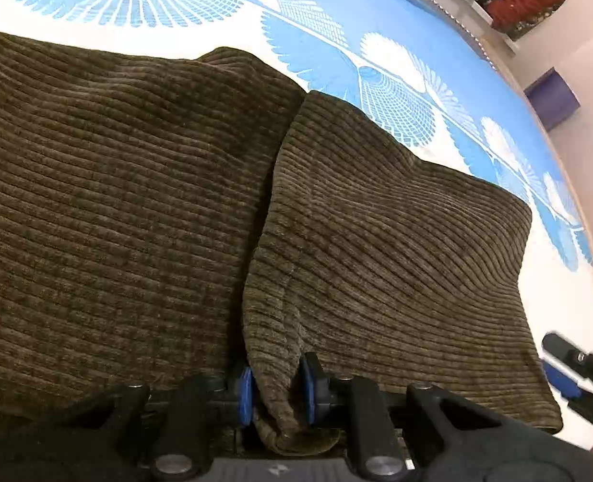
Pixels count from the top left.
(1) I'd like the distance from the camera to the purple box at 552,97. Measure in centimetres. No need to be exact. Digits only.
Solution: 111
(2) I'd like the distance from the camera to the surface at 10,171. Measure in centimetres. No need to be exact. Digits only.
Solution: 13
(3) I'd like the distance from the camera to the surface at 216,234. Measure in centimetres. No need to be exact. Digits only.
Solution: 18
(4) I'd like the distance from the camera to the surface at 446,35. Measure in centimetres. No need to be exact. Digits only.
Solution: 86
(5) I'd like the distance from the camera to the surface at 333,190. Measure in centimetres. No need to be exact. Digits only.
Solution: 21
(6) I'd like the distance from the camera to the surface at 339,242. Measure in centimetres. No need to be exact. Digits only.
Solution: 19
